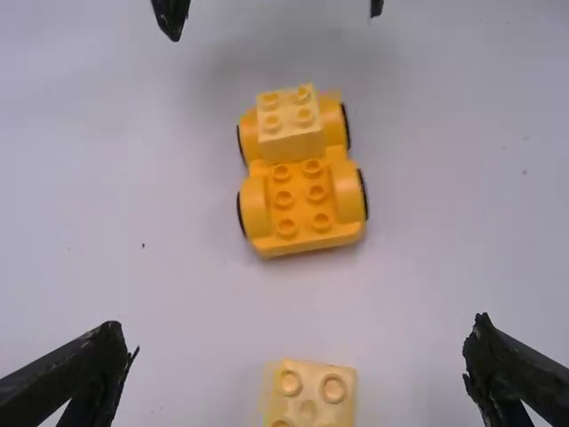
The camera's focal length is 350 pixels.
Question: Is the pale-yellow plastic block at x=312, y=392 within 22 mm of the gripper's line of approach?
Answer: no

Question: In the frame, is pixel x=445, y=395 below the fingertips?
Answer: yes

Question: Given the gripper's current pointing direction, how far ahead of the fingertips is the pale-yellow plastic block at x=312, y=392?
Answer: roughly 0.012 m

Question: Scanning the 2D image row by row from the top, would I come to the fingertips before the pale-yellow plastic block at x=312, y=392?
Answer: yes

